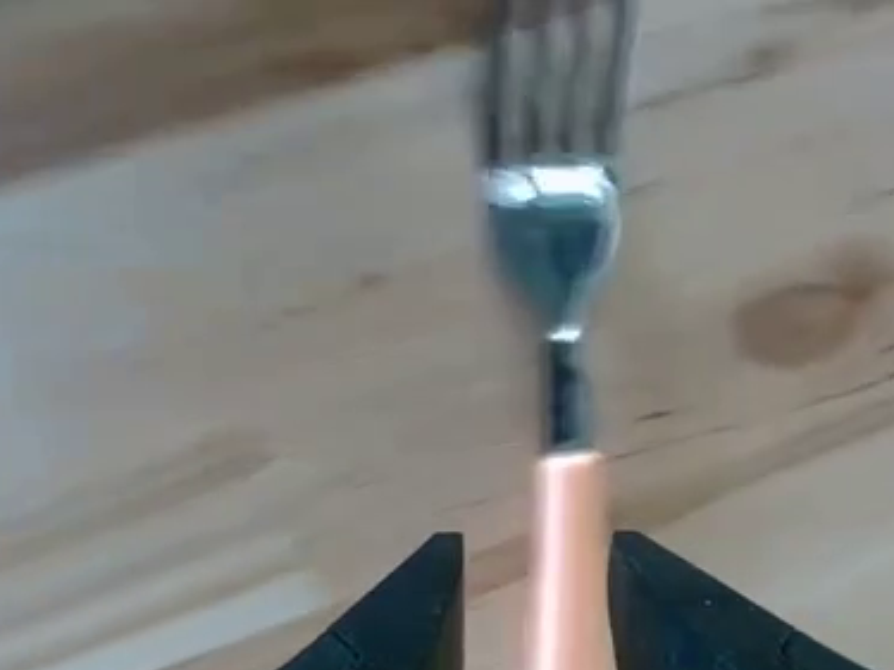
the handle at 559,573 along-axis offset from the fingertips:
41 millimetres.
